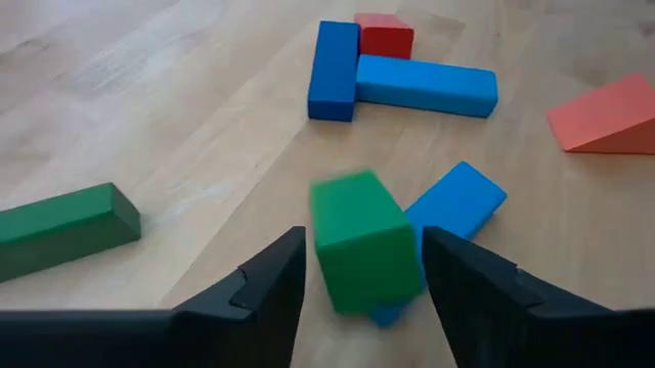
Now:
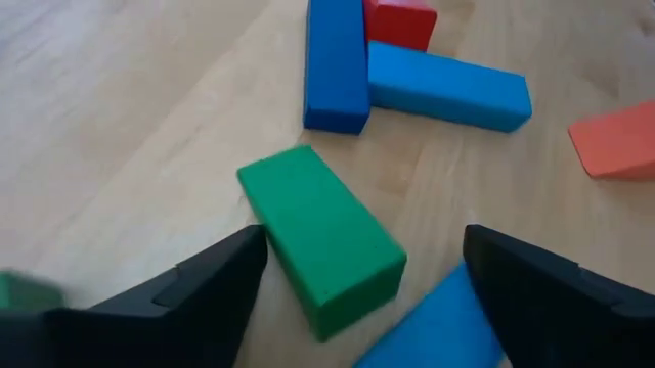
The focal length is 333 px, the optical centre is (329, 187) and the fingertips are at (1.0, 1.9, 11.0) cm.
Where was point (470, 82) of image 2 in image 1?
[441, 77]
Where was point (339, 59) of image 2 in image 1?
[334, 68]
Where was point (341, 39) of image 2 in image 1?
[337, 54]
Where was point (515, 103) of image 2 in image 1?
[482, 92]
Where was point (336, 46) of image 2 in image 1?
[332, 59]
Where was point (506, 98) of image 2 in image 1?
[474, 88]
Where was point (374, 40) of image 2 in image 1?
[365, 53]
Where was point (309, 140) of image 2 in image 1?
[311, 127]
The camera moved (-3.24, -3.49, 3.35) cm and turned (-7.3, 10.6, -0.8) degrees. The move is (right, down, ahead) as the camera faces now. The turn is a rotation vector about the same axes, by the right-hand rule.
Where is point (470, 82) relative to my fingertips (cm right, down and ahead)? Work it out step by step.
Match in image 1: (441, 77)
Lens distortion: small
With the camera's turn undone = (441, 77) rotated by (7.3, -10.6, 0.8) degrees = (381, 35)
Shift in x = 381 − 470 = -89 px
Pixels from centre = 381 − 329 = 52 px
Depth = (focal length × move right − pixels from centre × move ahead) / shift = (333 × (-3.24) − 52 × 3.35) / (-89) = (-1078.92 − 174.2) / (-89) = -1253.12 / (-89) = 14.1 cm
Right of the camera = (x − centre x) × depth / focal length = (470 − 329) × 14.1 / 333 = 6.0 cm
Down from the camera = (y − centre y) × depth / focal length = (82 − 187) × 14.1 / 333 = -4.4 cm
Offset = (right, down, depth) − fingertips = (6.0, -4.4, 14.1) − (1.0, 1.9, 11.0) = (5.0, -6.3, 3.1) cm
Would the fingertips close on that exact spot? no
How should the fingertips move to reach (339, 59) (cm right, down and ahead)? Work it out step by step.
Match in image 1: (334, 68)
Lens distortion: small
With the camera's turn undone = (334, 68) rotated by (7.3, -10.6, 0.8) degrees = (272, 15)
Shift in x = 272 − 339 = -67 px
Pixels from centre = 272 − 329 = -57 px
Depth = (focal length × move right − pixels from centre × move ahead) / shift = (333 × (-3.24) − (-57) × 3.35) / (-67) = (-1078.92 − (-190.95)) / (-67) = -887.97 / (-67) = 13.3 cm
Right of the camera = (x − centre x) × depth / focal length = (339 − 329) × 13.3 / 333 = 0.4 cm
Down from the camera = (y − centre y) × depth / focal length = (59 − 187) × 13.3 / 333 = -5.1 cm
Offset = (right, down, depth) − fingertips = (0.4, -5.1, 13.3) − (1.0, 1.9, 11.0) = (-0.6, -7.0, 2.3) cm
Would the fingertips close on that exact spot? no
